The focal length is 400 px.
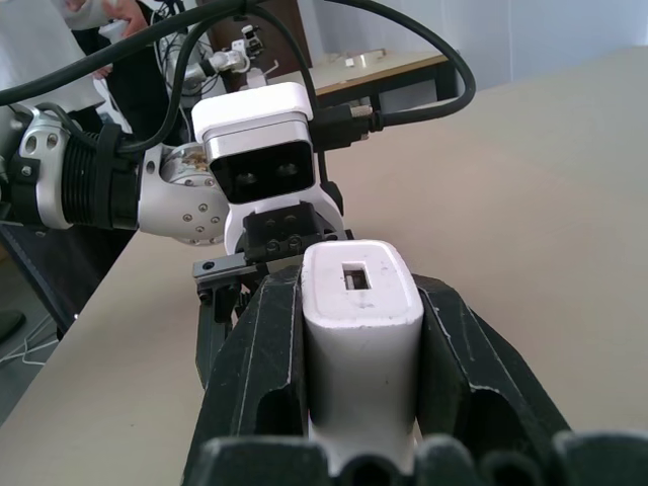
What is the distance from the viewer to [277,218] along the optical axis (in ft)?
0.610

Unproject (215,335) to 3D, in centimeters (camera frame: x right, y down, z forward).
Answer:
(-4.5, 4.1, 17.5)

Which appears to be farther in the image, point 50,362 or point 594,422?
point 50,362

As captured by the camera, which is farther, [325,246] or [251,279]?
[251,279]

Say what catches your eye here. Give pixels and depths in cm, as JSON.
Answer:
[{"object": "white charger", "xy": [358, 333], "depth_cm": 6.9}]

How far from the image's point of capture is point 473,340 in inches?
2.53

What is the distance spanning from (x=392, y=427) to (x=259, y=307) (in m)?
0.036

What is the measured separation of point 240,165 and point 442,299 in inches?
4.28

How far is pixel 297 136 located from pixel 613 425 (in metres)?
0.167

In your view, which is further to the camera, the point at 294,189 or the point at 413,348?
the point at 294,189

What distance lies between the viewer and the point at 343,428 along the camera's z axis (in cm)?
7.8

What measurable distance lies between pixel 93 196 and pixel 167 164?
0.045m

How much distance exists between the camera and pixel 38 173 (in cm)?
21.6

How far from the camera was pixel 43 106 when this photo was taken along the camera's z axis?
229 mm

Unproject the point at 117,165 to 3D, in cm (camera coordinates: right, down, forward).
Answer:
(-11.5, -4.4, 22.7)

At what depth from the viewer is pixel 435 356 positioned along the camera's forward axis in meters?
0.067

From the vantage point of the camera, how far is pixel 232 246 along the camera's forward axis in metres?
0.204

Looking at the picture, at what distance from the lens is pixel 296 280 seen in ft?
0.268
